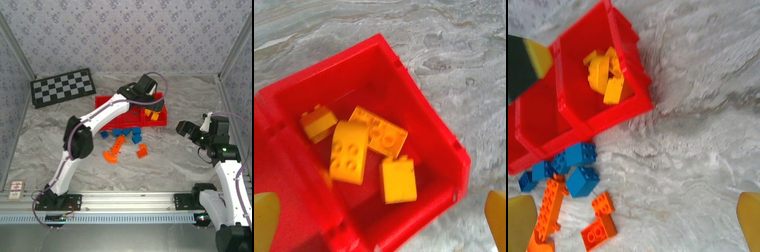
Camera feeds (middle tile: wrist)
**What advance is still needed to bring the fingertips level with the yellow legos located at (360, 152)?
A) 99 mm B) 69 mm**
A) 99 mm

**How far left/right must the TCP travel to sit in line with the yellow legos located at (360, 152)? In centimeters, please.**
Left by 1.9 cm

